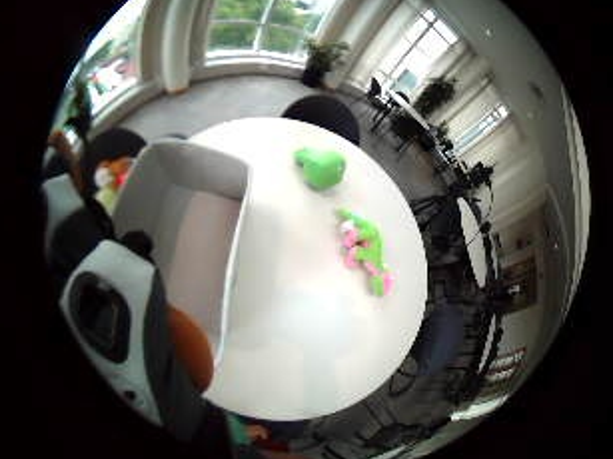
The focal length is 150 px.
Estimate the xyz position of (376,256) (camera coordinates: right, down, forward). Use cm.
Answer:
(16.4, 6.5, 33.3)

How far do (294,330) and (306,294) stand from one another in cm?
7.7

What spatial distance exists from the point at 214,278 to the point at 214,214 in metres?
0.118

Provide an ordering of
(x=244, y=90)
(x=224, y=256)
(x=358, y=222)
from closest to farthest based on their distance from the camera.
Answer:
(x=224, y=256) < (x=358, y=222) < (x=244, y=90)

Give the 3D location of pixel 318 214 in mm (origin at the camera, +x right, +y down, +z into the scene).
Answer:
(28, -35, 355)

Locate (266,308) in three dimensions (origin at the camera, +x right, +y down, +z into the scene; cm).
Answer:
(-7.6, 15.0, 26.3)

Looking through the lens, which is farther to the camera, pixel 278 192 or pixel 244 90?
pixel 244 90

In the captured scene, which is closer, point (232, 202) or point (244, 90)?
point (232, 202)

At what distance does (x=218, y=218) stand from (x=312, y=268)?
8.46 inches

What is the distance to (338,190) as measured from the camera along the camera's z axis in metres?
0.387

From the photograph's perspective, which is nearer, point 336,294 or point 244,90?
point 336,294

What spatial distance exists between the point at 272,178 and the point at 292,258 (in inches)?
7.58

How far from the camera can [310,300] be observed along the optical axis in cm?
29.7

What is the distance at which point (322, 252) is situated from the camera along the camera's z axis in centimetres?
33.5

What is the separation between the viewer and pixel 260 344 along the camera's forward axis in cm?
23.0

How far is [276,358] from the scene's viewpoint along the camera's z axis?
0.735 feet

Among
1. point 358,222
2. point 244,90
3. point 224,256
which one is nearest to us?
point 224,256

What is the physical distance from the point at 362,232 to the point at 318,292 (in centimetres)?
16.8

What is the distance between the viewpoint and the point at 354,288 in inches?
12.82

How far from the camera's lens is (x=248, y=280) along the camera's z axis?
26.8 centimetres

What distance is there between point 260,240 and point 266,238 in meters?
0.013

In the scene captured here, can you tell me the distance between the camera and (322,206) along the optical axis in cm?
36.2

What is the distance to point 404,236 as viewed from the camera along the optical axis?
389 mm
